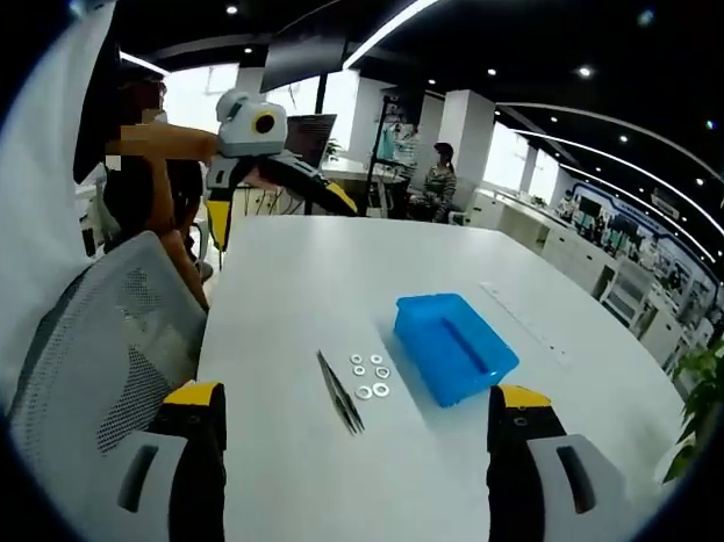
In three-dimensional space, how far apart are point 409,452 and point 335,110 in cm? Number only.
454.4
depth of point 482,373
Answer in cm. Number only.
30.4
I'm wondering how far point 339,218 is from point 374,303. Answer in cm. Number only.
45.5
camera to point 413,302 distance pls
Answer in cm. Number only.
36.0
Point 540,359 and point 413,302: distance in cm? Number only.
27.6
